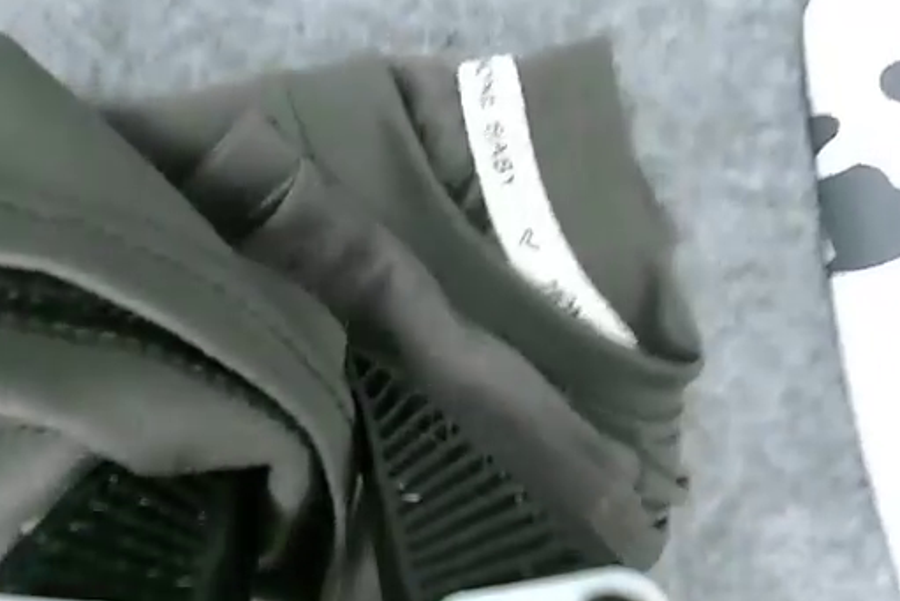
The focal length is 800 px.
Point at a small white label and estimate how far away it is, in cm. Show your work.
Pixel: (492, 103)
Edges: (467, 61), (579, 318)
Size in pixels = √((579 − 467)² + (318 − 61)²) = 280 px
Real size ≈ 4.9 cm
Distance = focal length × real size ÷ size in pixels = 800 × 4.9 ÷ 280 = 14.0 cm
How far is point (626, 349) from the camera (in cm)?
14.3
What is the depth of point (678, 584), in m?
0.171
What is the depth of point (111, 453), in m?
0.091
